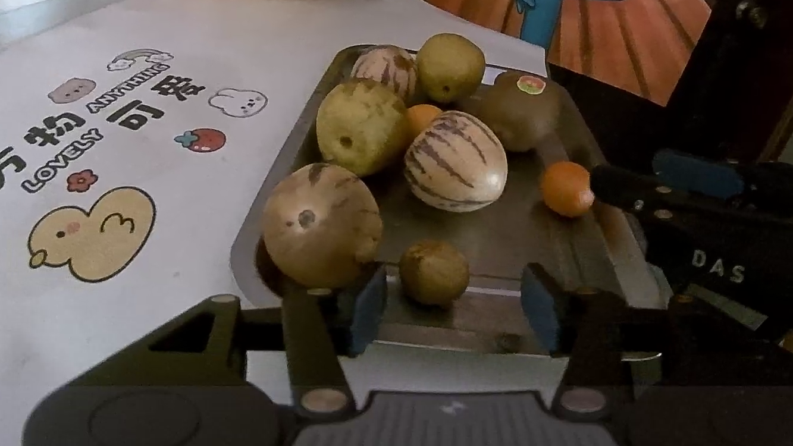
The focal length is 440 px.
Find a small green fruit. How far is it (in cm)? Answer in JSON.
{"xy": [433, 272], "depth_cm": 16.9}
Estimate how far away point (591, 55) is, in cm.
85.7
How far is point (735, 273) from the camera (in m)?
0.120
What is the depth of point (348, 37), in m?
0.426
